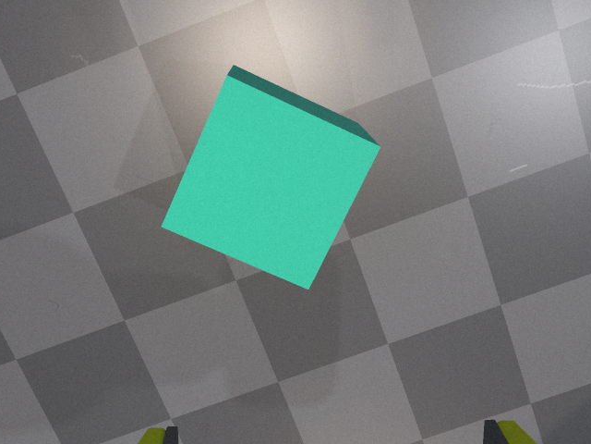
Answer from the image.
The cube at (271, 178) has a depth from the camera of 14 cm.
The spot at (167, 204) has a depth from the camera of 18 cm.
The spot at (390, 443) has a depth from the camera of 20 cm.
The spot at (426, 191) has a depth from the camera of 18 cm.
The spot at (331, 439) has a depth from the camera of 20 cm.
The spot at (561, 133) has a depth from the camera of 18 cm.
